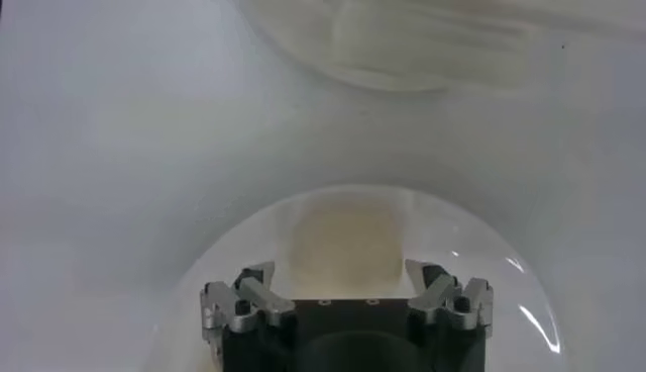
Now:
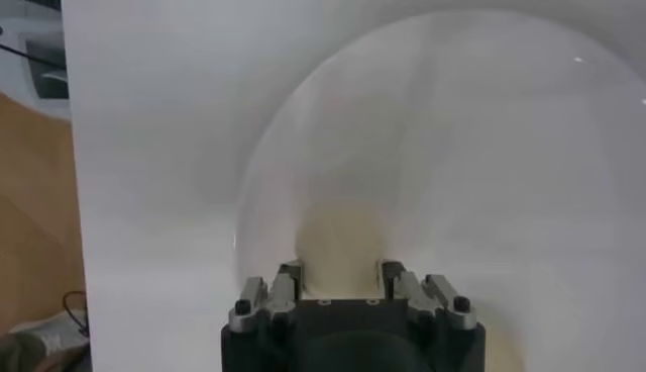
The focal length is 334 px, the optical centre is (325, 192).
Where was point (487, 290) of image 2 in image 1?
out of view
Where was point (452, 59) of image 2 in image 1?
[353, 218]
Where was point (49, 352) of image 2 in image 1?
out of view
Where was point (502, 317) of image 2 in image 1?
out of view
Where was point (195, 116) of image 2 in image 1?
[114, 253]
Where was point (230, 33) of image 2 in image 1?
[156, 180]
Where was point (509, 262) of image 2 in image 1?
out of view
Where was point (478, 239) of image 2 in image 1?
out of view
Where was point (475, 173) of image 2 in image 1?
hidden
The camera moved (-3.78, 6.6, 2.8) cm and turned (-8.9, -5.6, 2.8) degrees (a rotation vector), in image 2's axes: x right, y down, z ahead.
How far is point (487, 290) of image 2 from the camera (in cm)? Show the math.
Same point in image 1: out of view, so can't triangulate
Estimated depth ≈ 24.8 cm
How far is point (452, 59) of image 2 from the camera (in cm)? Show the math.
Same point in image 1: (353, 218)
Lens distortion: small
Corrected for the turn = (353, 218) rotated by (8.9, 5.6, -2.8) degrees = (386, 164)
Disparity in y = 164 − 59 = 105 px
Pixels from centre = 164 − 192 = -28 px
Depth = (focal length × move down − pixels from centre × move ahead) ÷ disparity = (334 × 6.6 − (-28) × 2.8) ÷ 105 = (2204.4 − (-78.4)) ÷ 105 = 2282.8 ÷ 105 = 21.7 cm
